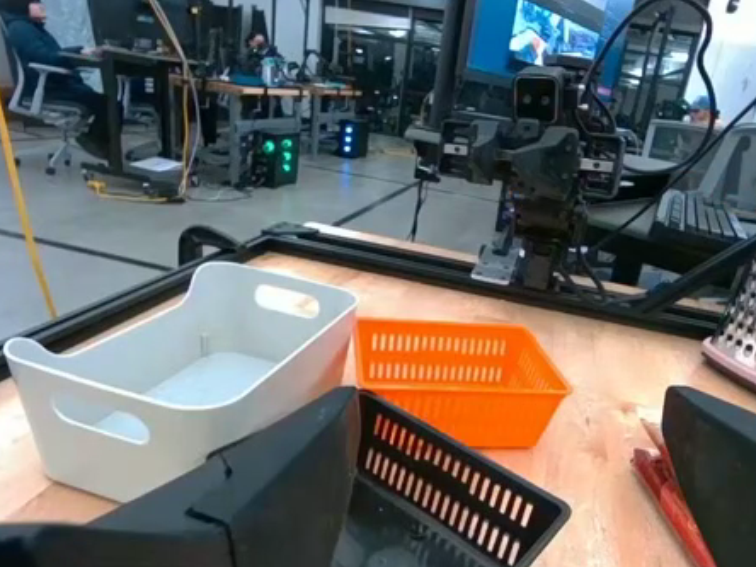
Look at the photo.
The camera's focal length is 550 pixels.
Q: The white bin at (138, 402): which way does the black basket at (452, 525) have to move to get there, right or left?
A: Left.
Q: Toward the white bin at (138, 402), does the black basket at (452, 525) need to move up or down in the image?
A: Up.
